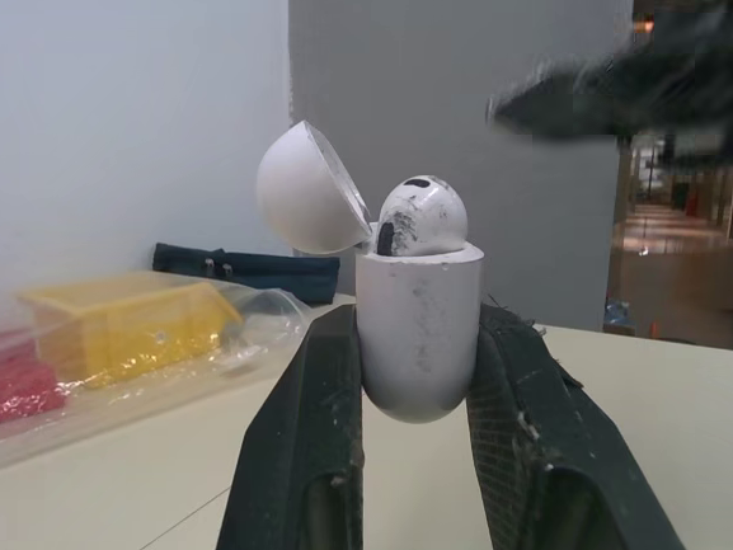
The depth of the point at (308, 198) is 0.08 meters.
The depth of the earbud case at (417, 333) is 0.08 meters.
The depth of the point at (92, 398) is 0.41 meters.
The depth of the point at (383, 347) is 0.08 meters.
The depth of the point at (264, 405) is 0.07 meters.
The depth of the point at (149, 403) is 0.41 meters.
